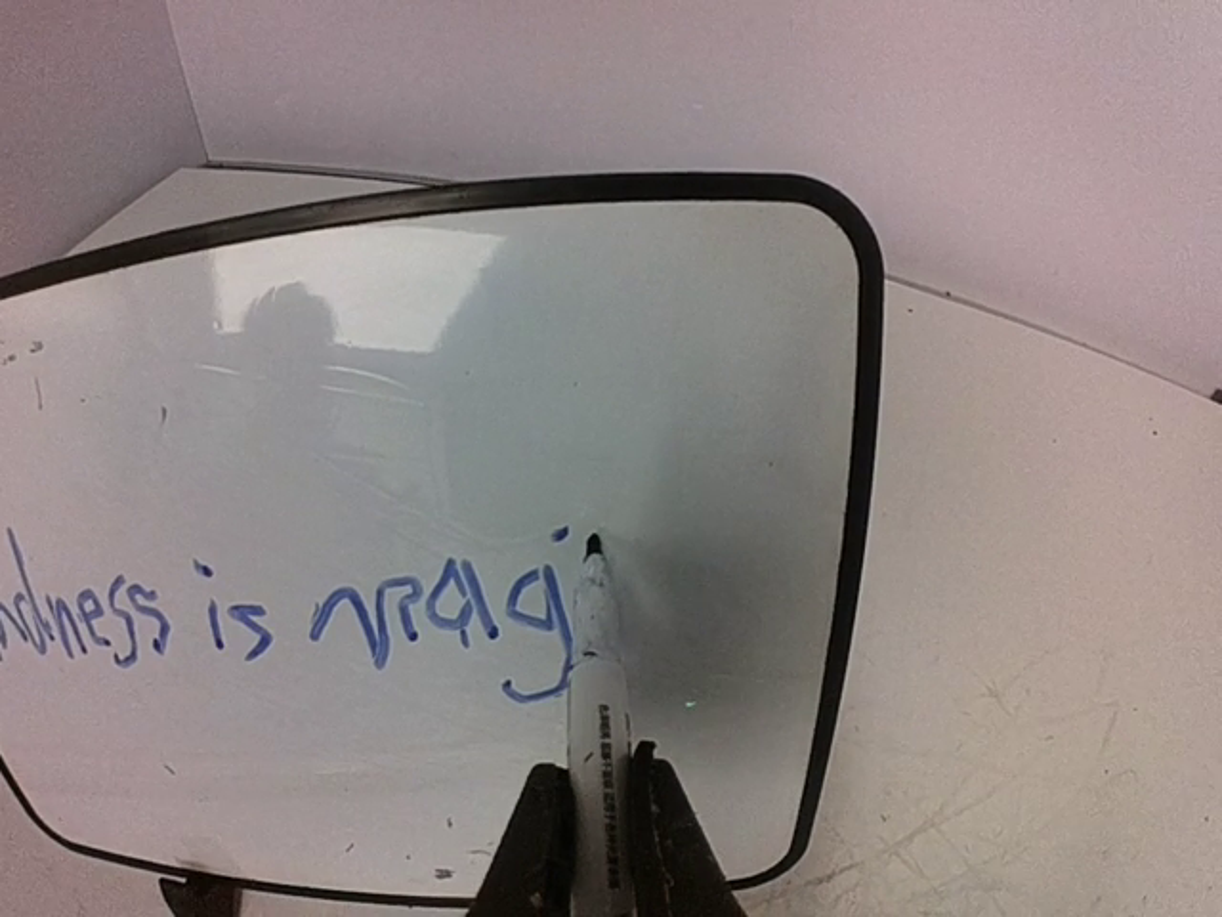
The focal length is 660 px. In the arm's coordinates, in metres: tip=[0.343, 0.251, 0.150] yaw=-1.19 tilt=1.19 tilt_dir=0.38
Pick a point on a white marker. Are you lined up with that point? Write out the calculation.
White marker: at (600, 744)
Where the gripper would land if lowered straight down: (611, 791)
Offset right in the image ≈ -0.002 m
Offset up in the image ≈ 0.005 m
Image right, in the arm's axes = (cos(yaw), sin(yaw)) = (cos(-1.19), sin(-1.19)) = (0.372, -0.928)
Image up, in the arm's axes = (-sin(yaw), cos(yaw)) = (0.928, 0.372)
Move = offset right × image right + offset up × image up = -0.002 × (0.372, -0.928) + 0.005 × (0.928, 0.372) = (0.004, 0.004) m
Target = tip + move = (0.343, 0.251) + (0.004, 0.004) = (0.347, 0.255) m
Distance to move = √(0.004² + 0.004²) = 0.006 m
Lined up (within 0.02 m)? 0.006 < 0.02, so yes
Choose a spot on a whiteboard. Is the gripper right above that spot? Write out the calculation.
Whiteboard: at (270, 434)
Where the gripper would land if lowered straight down: (611, 791)
Offset right in the image ≈ -0.069 m
Offset up in the image ≈ 0.063 m
Image right, in the arm's axes = (cos(yaw), sin(yaw)) = (cos(-1.19), sin(-1.19)) = (0.372, -0.928)
Image up, in the arm's axes = (-sin(yaw), cos(yaw)) = (0.928, 0.372)
Move = offset right × image right + offset up × image up = -0.069 × (0.372, -0.928) + 0.063 × (0.928, 0.372) = (0.033, 0.087) m
Target = tip + move = (0.343, 0.251) + (0.033, 0.087) = (0.376, 0.338) m
Distance to move = √(0.033² + 0.087²) = 0.093 m
Lined up (within 0.02 m)? 0.093 ≥ 0.02, so no
